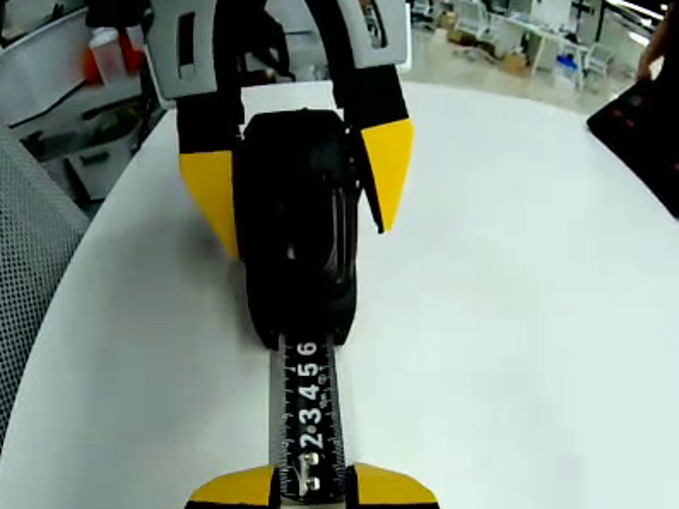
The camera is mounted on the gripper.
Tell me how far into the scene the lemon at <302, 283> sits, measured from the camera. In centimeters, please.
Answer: lemon not found
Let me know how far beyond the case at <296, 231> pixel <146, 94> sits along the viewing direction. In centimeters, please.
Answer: 76.1 cm
